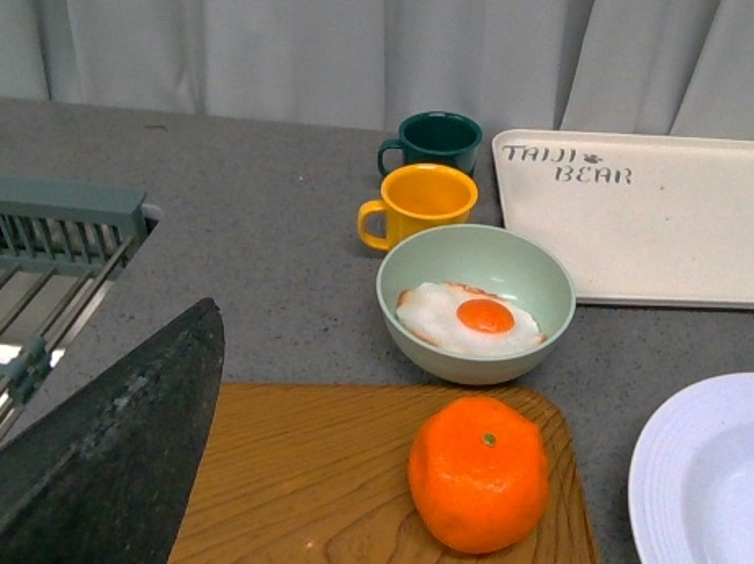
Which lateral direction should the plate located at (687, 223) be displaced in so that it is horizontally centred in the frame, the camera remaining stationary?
left
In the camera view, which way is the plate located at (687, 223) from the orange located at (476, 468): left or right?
right
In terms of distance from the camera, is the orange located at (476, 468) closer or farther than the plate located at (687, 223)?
closer
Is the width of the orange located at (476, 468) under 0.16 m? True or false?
True
